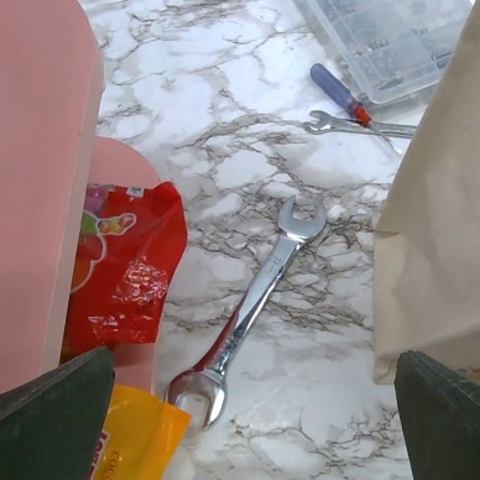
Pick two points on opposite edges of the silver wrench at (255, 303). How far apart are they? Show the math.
Physical size ≈ 20.3 cm
Edge pixels: (197, 395), (320, 202)
Size in the image = √((320 − 197)² + (395 − 202)²) = 229 px
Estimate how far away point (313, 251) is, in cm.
42.8
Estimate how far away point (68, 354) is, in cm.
32.6
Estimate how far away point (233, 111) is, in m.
0.48
